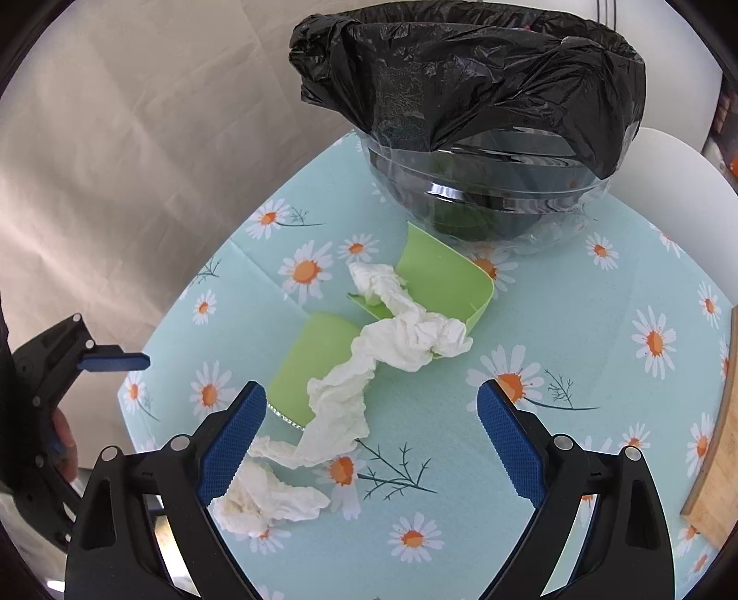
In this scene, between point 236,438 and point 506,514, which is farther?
point 506,514

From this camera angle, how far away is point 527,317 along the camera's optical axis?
0.636 feet

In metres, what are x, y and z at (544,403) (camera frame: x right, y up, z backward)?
(0.124, -0.067, -0.164)

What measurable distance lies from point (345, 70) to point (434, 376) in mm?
202

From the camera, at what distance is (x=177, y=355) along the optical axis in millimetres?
263

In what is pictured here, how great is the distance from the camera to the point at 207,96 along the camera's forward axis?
32.2 cm

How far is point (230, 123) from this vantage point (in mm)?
387

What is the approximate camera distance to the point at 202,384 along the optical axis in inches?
9.37

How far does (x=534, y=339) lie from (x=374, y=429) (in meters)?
0.14

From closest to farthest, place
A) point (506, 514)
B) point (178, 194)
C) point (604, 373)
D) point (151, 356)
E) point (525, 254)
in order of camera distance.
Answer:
point (506, 514), point (604, 373), point (525, 254), point (151, 356), point (178, 194)

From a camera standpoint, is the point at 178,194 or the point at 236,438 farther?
the point at 178,194

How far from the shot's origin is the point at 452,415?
0.18m

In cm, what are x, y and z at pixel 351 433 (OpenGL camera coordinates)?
(-1.1, -8.4, -17.7)

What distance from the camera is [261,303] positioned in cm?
26.0

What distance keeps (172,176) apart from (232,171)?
122 mm

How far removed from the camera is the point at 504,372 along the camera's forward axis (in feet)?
0.60

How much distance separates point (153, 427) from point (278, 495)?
0.641ft

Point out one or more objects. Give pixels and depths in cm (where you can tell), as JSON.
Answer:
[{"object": "black bag", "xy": [485, 92], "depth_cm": 8.6}, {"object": "wooden board", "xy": [719, 439]}, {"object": "green curved scraper", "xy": [309, 364], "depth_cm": 18.8}, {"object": "green scoop", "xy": [443, 277], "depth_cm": 19.9}, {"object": "long crumpled white tissue", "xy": [365, 369], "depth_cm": 15.6}, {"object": "white chair", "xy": [669, 184]}]
